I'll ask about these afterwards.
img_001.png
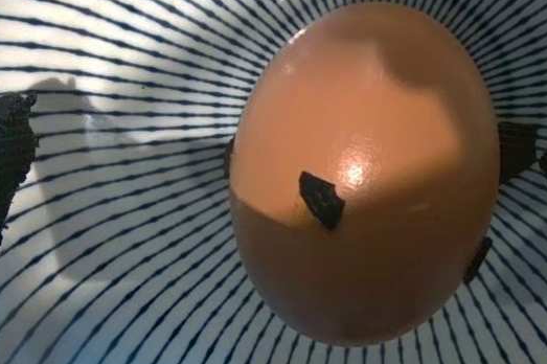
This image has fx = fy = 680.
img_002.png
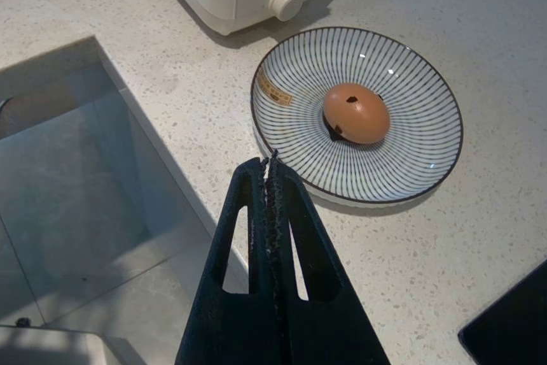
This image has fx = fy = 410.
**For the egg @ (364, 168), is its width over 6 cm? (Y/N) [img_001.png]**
N

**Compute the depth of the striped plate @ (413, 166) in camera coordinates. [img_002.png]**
The camera sees the striped plate @ (413, 166) at a depth of 34.7 cm.

